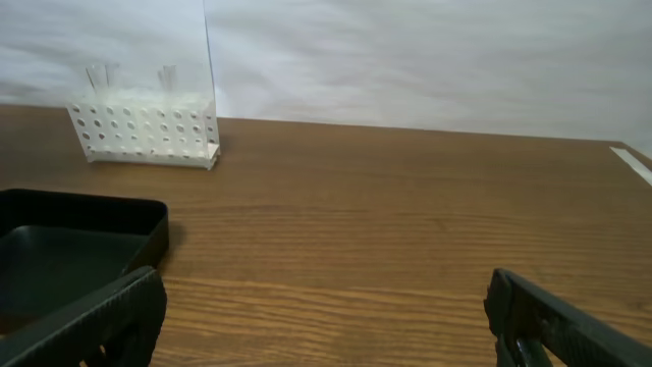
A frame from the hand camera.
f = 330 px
How far forward is the tray @ (77,239), measured from the fingertips along where the gripper points? Roughly is fine. -> That'd be 8 inches.
Am I to the right of the tray @ (77,239), meaning I should slide left? -> yes
